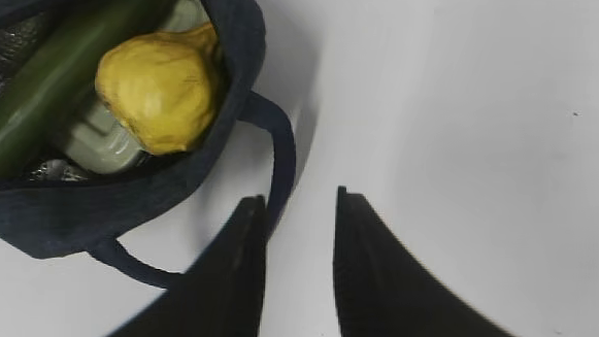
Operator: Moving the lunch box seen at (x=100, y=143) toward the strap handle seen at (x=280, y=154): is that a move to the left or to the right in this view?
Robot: right
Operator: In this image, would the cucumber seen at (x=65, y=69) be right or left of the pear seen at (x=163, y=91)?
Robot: left
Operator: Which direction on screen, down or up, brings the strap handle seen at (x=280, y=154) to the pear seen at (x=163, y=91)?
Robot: up
